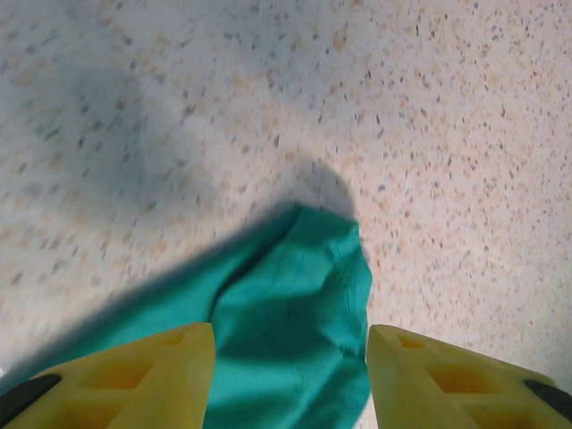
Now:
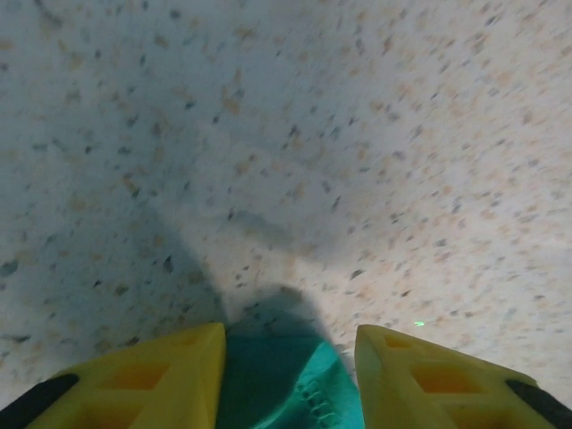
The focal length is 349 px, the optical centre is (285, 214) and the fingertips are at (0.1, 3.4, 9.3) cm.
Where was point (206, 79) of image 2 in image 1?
[328, 22]
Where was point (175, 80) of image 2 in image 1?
[311, 18]
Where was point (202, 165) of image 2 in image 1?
[312, 79]
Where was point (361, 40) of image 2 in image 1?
[418, 26]
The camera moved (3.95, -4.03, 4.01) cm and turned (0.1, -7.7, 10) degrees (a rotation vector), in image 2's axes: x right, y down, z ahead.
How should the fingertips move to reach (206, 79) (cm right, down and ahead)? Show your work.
Match in image 1: (328, 22)
Lens distortion: small
Corrected for the turn = (328, 22) rotated by (-0.1, 7.7, -10) degrees = (341, 10)
Disparity in x = 341 − 206 = 135 px
Pixels from centre = 341 − 285 = 56 px
Depth = (focal length × move right − pixels from centre × move ahead) ÷ disparity = (349 × 3.95 − 56 × 4.01) ÷ 135 = (1378.55 − 224.56) ÷ 135 = 1153.99 ÷ 135 = 8.5 cm
Right of the camera = (x − centre x) × depth ÷ focal length = (206 − 285) × 8.5 ÷ 349 = -1.9 cm
Down from the camera = (y − centre y) × depth ÷ focal length = (79 − 214) × 8.5 ÷ 349 = -3.3 cm
From the fingertips = (right, down, depth) − fingertips = (-1.9, -3.3, 8.5) − (0.1, 3.4, 9.3) = (-2.0, -6.7, -0.8) cm
Between the fingers? no
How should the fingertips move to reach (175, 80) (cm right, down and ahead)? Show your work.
Match in image 1: (311, 18)
Lens distortion: small
Corrected for the turn = (311, 18) rotated by (-0.1, 7.7, -10) degrees = (323, 11)
Disparity in x = 323 − 175 = 148 px
Pixels from centre = 323 − 285 = 38 px
Depth = (focal length × move right − pixels from centre × move ahead) ÷ disparity = (349 × 3.95 − 38 × 4.01) ÷ 148 = (1378.55 − 152.38) ÷ 148 = 1226.17 ÷ 148 = 8.3 cm
Right of the camera = (x − centre x) × depth ÷ focal length = (175 − 285) × 8.3 ÷ 349 = -2.6 cm
Down from the camera = (y − centre y) × depth ÷ focal length = (80 − 214) × 8.3 ÷ 349 = -3.2 cm
From the fingertips = (right, down, depth) − fingertips = (-2.6, -3.2, 8.3) − (0.1, 3.4, 9.3) = (-2.7, -6.6, -1.0) cm
Between the fingers? no
